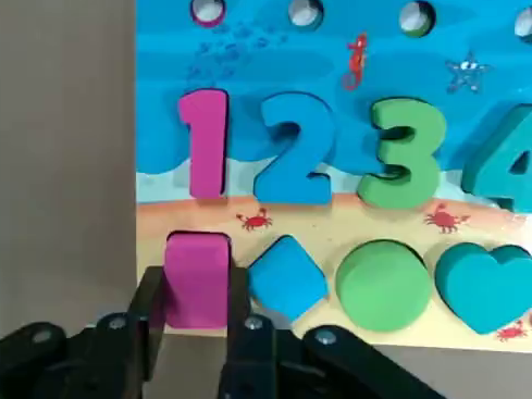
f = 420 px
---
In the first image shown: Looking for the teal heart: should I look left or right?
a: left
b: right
b
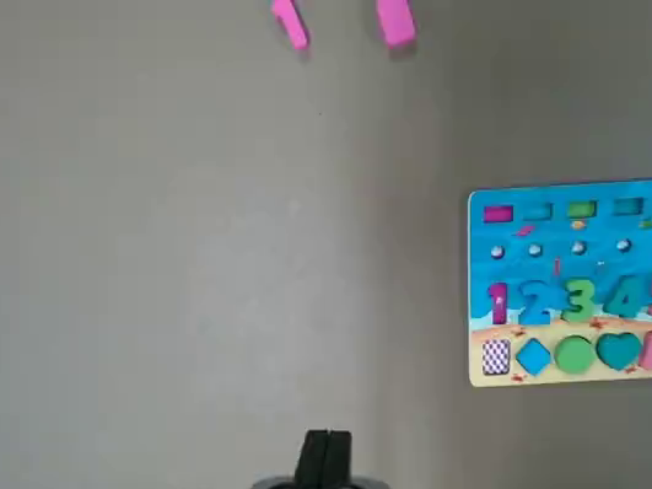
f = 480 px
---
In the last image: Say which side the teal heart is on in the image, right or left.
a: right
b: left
a
